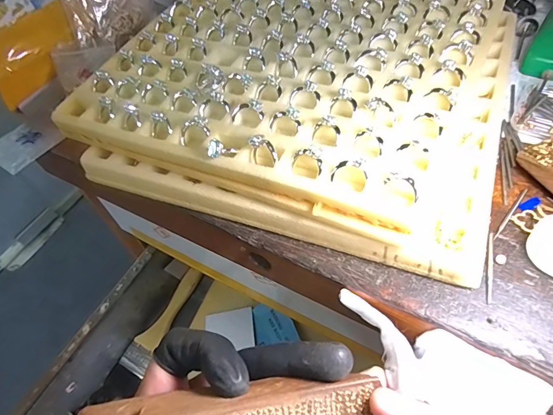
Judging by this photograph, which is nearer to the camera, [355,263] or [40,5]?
[355,263]

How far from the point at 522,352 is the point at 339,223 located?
100 mm

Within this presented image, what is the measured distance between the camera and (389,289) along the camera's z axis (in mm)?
187

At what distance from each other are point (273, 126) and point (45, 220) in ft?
5.071

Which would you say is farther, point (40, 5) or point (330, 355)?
point (40, 5)

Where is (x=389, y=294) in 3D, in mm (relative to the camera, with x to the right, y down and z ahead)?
(58, 45, 185)

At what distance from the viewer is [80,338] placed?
401mm

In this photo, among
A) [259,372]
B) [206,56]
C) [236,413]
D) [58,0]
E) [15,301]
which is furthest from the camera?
[15,301]

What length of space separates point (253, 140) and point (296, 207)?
4.4 centimetres

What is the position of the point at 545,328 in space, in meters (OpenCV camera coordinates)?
(0.123, 0.056, 0.163)

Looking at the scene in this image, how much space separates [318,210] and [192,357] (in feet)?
0.303

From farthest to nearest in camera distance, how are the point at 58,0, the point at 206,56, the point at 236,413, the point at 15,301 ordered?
the point at 15,301
the point at 58,0
the point at 206,56
the point at 236,413

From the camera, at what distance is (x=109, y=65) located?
0.296 metres

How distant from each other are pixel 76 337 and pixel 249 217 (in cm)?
29.9

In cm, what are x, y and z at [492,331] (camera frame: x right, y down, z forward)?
(10.1, 5.8, 16.6)

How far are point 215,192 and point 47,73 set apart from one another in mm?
214

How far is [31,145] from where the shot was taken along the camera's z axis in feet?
1.017

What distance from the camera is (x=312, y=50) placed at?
0.867 feet

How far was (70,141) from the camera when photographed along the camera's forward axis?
0.313 metres

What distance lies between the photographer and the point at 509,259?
0.187 meters

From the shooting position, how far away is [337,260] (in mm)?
202

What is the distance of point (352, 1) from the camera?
0.303 meters

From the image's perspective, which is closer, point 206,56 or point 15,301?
point 206,56
